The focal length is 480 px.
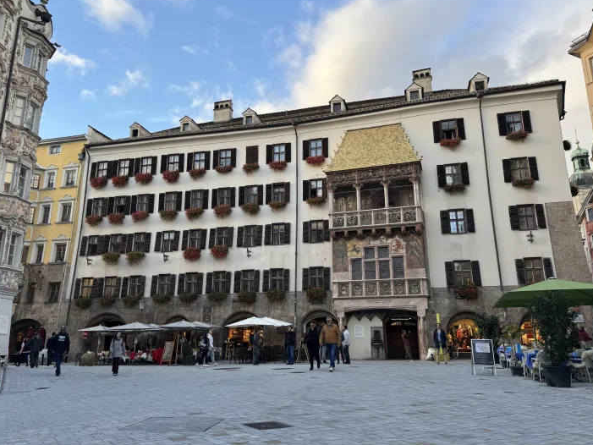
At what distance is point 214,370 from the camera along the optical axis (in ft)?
75.4

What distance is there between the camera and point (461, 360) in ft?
94.2

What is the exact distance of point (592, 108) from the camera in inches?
1102

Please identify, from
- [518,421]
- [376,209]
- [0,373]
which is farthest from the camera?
[376,209]

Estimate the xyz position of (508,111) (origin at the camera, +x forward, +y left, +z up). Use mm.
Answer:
(32830, -14339, 7525)

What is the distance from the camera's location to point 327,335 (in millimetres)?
20679

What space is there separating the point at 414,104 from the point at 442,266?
11.6 meters

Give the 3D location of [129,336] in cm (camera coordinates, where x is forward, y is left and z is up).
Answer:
(3796, 1311, -893)

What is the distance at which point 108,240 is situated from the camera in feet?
127

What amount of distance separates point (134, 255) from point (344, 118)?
19156 millimetres

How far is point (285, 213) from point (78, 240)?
17510mm

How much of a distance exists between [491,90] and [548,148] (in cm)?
540

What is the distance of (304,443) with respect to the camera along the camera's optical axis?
6.75 m

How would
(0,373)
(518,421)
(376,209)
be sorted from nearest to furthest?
(518,421), (0,373), (376,209)

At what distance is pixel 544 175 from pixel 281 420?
28.7 m

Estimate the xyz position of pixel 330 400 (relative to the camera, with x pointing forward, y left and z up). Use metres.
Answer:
(11.22, -0.78, -4.09)

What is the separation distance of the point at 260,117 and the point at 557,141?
77.0 feet

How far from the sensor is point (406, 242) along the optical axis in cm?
3193

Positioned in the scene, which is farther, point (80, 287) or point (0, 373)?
point (80, 287)

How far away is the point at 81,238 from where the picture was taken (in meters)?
39.1

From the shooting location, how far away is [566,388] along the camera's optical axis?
13.6 m

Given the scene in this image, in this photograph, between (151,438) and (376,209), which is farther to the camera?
(376,209)
